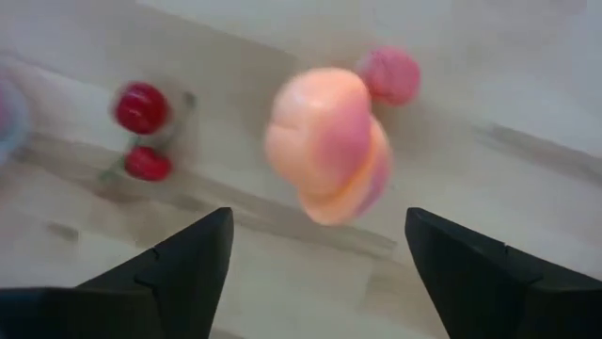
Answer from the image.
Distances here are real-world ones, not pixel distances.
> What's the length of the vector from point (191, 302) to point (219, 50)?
11.4 cm
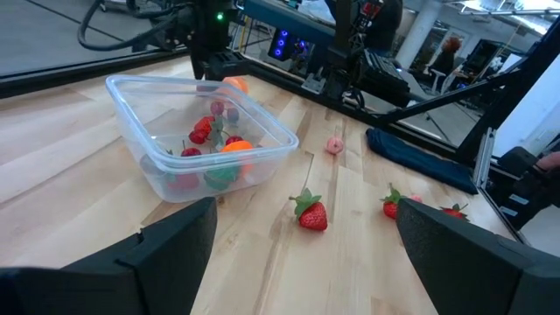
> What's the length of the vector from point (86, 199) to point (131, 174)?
5.8 cm
